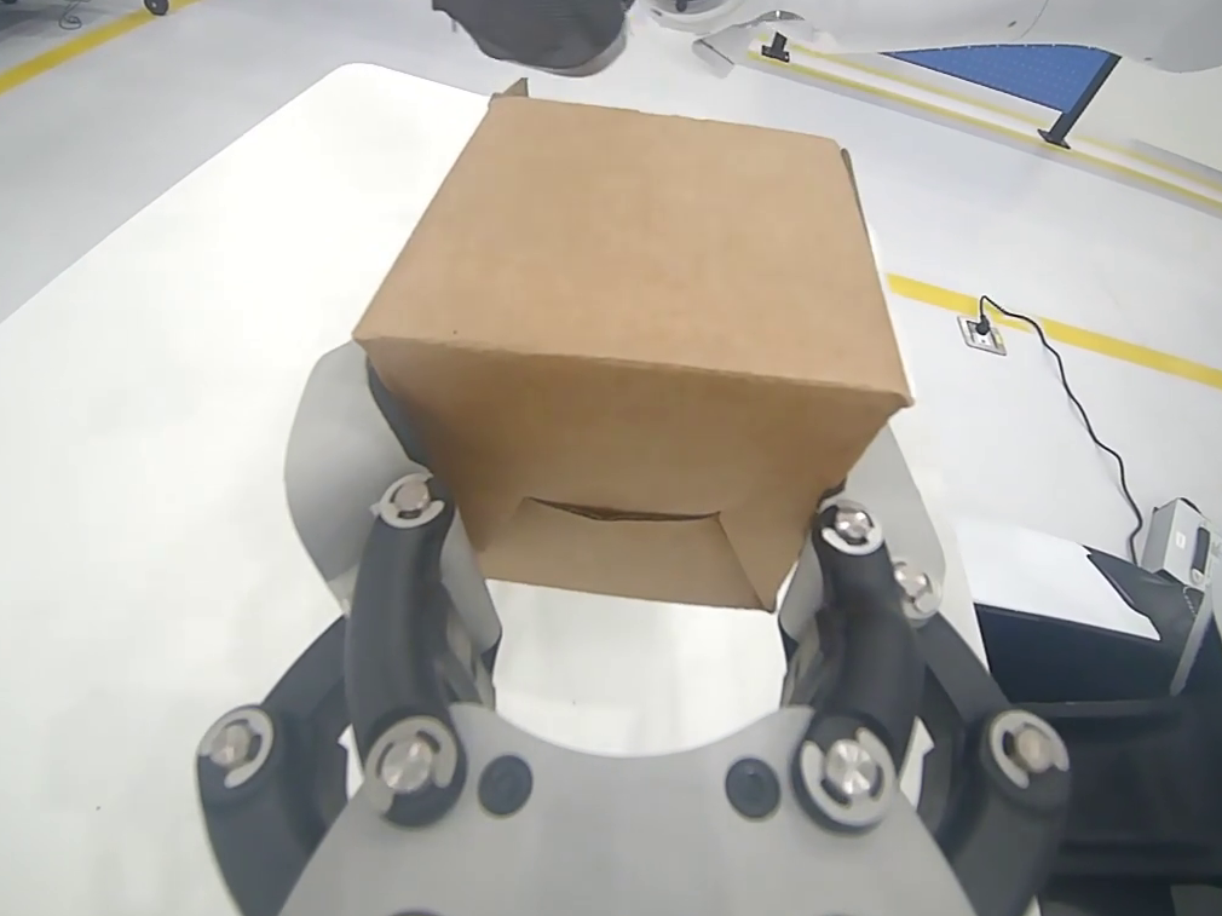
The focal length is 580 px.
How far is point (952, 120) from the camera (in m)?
2.638
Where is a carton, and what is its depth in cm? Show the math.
Pixel: (633, 314)
Opposite edges: (360, 319), (910, 391)
Size in the image = sqrt((910 - 360)^2 + (391 - 319)^2) = 555 px
Physical size ≈ 8.1 cm
Distance = focal length * physical size / size in the image = 580 * 8.1 / 555 = 8.5 cm
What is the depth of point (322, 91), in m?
0.551
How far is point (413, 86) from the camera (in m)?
0.596
